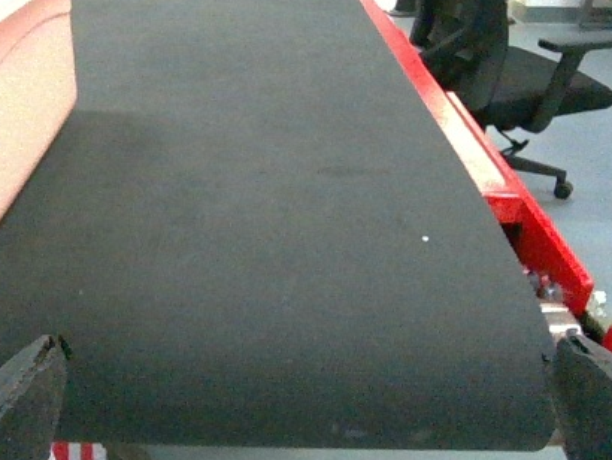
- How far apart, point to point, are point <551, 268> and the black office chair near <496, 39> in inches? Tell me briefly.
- 53.7 in or so.
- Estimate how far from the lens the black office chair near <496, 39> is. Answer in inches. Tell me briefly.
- Roughly 64.0 in.
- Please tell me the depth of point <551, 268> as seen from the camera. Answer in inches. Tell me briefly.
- The camera is 16.4 in from point <551, 268>.
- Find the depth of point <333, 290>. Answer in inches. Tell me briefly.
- Close to 14.2 in.
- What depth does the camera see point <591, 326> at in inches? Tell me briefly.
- The depth is 14.5 in.
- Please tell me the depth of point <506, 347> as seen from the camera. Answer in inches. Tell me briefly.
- 13.4 in.
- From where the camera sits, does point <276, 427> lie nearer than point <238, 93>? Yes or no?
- Yes.
